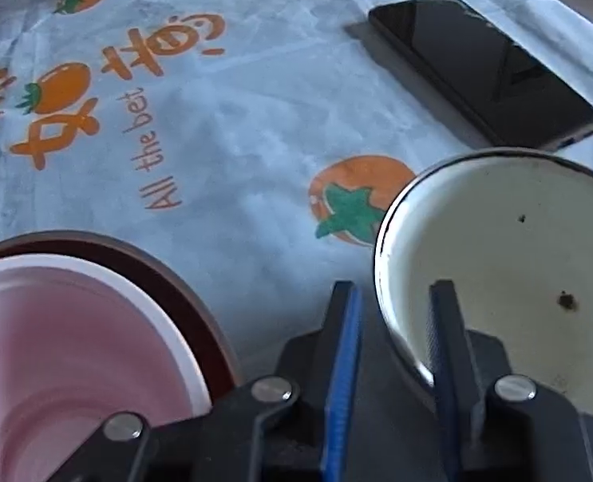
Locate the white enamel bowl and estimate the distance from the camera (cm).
[535, 274], 16.5cm
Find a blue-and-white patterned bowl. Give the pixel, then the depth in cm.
I don't see the blue-and-white patterned bowl anywhere in the frame.
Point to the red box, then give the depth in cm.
I can't see the red box here.
